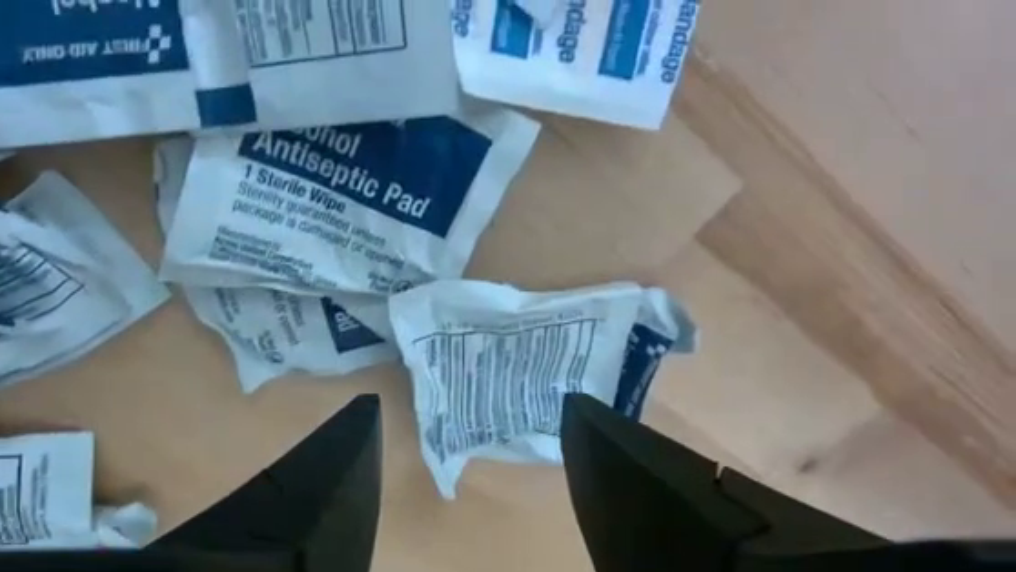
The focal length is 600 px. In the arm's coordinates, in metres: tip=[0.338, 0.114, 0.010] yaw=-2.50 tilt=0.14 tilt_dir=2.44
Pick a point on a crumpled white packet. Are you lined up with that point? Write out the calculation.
Crumpled white packet: at (528, 370)
Going straight down, the gripper lands at: (483, 389)
Error right in the image ≈ 0.010 m
Error up in the image ≈ 0.003 m
Image right, in the arm's axes = (cos(yaw), sin(yaw)) = (cos(-2.50), sin(-2.50)) = (-0.801, -0.598)
Image up, in the arm's axes = (-sin(yaw), cos(yaw)) = (0.598, -0.801)
Move = error right × image right + error up × image up = 0.010 × (-0.801, -0.598) + 0.003 × (0.598, -0.801) = (-0.006, -0.008) m
Target = tip + move = (0.338, 0.114) + (-0.006, -0.008) = (0.332, 0.106) m
Distance to move = √((-0.006)² + (-0.008)²) = 0.010 m
Lined up (within 0.02 m)? 0.010 < 0.02, so yes
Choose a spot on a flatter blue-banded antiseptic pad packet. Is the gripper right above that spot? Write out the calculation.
Flatter blue-banded antiseptic pad packet: at (343, 201)
Going straight down, the gripper lands at: (483, 389)
Error right in the image ≈ -0.025 m
Error up in the image ≈ 0.038 m
Image right, in the arm's axes = (cos(yaw), sin(yaw)) = (cos(-2.50), sin(-2.50)) = (-0.801, -0.598)
Image up, in the arm's axes = (-sin(yaw), cos(yaw)) = (0.598, -0.801)
Move = error right × image right + error up × image up = -0.025 × (-0.801, -0.598) + 0.038 × (0.598, -0.801) = (0.043, -0.015) m
Target = tip + move = (0.338, 0.114) + (0.043, -0.015) = (0.381, 0.099) m
Distance to move = √(0.043² + (-0.015)²) = 0.046 m
Lined up (within 0.02 m)? 0.046 ≥ 0.02, so no
